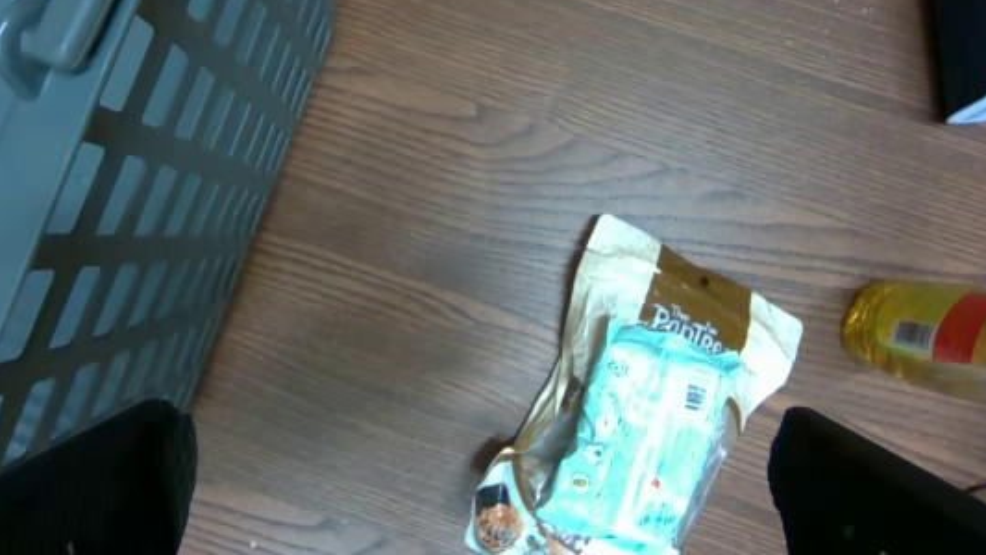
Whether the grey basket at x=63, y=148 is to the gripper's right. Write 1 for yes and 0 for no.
0
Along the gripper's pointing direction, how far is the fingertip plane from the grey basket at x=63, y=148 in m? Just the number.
0.06
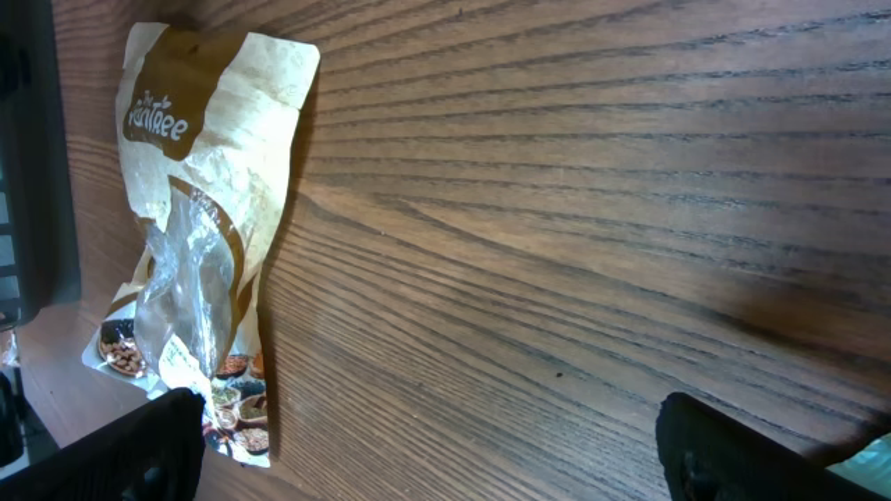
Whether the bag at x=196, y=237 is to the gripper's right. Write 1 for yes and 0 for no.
0
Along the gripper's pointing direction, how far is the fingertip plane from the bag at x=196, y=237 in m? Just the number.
0.11
